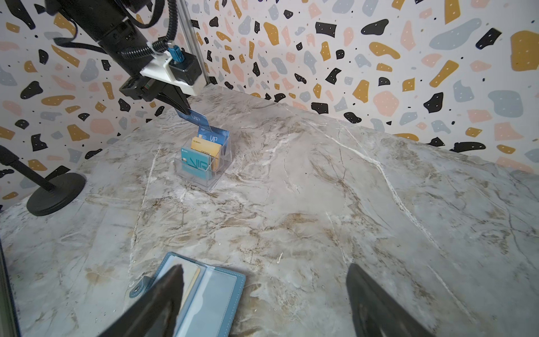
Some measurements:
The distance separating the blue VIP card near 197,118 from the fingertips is 37.2 centimeters.
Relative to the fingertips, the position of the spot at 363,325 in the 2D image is lower.
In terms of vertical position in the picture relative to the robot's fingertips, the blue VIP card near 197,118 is further up.
